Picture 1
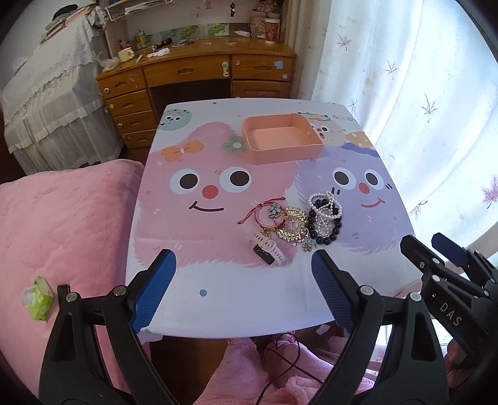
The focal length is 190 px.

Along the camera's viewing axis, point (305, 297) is 30.4 centimetres out.
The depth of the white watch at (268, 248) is 29.8 centimetres.
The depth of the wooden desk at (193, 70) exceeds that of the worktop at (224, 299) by 58.8 centimetres.
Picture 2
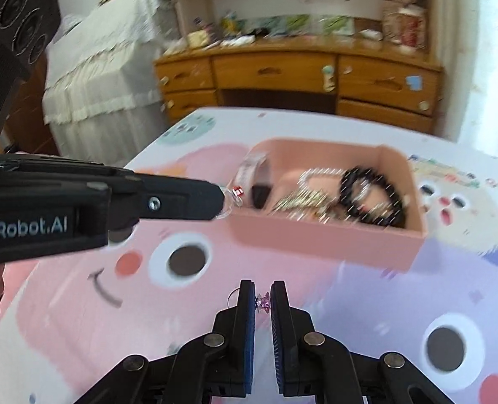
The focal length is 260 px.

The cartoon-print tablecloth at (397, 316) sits 19.8 centimetres from the camera.
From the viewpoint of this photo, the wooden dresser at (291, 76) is 110.8 centimetres away.
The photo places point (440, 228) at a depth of 26.5 centimetres.
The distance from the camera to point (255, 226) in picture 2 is 26.8 centimetres.
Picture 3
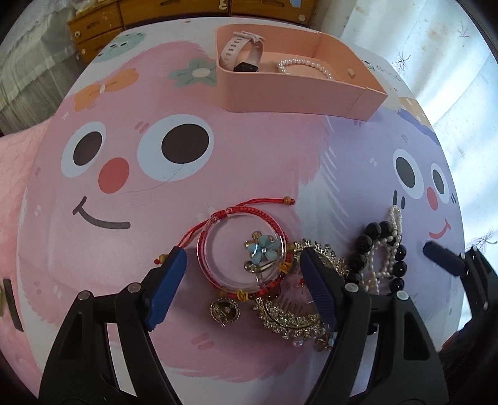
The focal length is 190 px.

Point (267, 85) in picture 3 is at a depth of 14.6 centimetres.
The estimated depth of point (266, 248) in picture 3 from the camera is 13.8 centimetres.
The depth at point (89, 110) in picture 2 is 194.6 centimetres.
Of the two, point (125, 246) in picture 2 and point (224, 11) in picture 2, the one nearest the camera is point (125, 246) in picture 2.
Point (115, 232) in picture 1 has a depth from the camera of 52.5 centimetres.
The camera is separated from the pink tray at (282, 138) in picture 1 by 51.2 centimetres.
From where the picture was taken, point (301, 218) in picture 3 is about 14.8 centimetres away.
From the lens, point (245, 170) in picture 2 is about 29.9 centimetres away.
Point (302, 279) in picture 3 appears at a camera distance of 13.2 centimetres.
